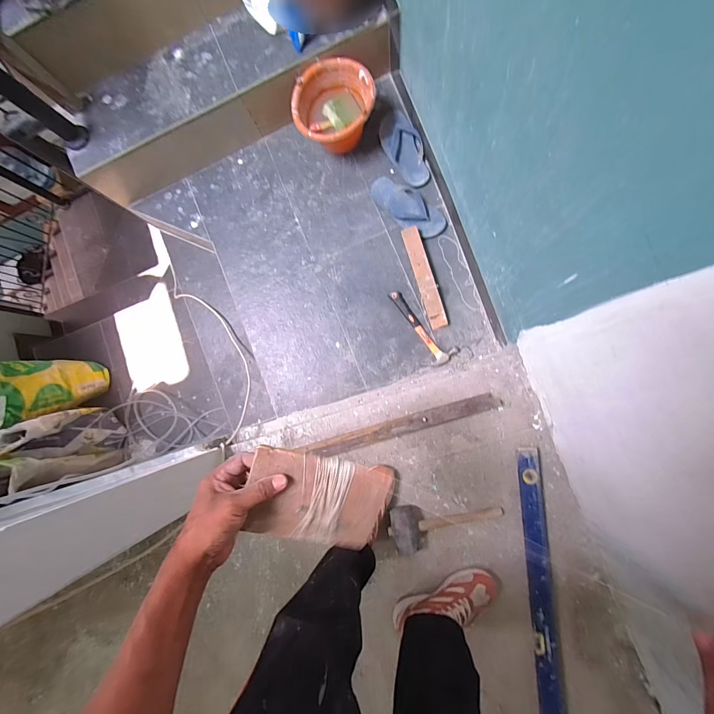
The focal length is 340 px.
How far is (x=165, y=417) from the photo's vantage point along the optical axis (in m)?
1.643

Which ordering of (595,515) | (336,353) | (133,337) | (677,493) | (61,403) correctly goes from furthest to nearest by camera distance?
(133,337), (61,403), (336,353), (595,515), (677,493)

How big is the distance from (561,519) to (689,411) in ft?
2.017

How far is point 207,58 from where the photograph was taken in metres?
1.096

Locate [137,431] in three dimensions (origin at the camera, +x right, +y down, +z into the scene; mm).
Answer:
(-1036, 353, 1625)

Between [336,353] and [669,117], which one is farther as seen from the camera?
[336,353]

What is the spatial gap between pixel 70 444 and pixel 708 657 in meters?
1.952

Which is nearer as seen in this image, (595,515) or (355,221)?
(595,515)

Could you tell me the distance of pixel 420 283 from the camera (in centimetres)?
111.5

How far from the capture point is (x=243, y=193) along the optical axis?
49.21 inches

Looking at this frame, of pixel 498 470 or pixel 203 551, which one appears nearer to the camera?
pixel 203 551

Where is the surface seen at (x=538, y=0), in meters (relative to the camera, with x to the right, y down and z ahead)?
(0.247, -0.484, 0.467)

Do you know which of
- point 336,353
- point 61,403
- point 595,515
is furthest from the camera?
point 61,403

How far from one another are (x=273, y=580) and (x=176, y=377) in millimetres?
1069

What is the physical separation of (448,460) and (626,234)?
693mm

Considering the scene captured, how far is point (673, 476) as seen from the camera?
50.7cm

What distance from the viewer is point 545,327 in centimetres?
74.9

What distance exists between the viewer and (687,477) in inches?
18.95

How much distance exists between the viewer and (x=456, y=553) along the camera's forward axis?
948 millimetres

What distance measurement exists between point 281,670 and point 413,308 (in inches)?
36.67

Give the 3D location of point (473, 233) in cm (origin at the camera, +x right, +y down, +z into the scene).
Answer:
(33.5, -35.6, 99.3)

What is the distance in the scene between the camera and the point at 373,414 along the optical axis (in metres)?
1.007

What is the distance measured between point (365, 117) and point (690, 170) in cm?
95.0
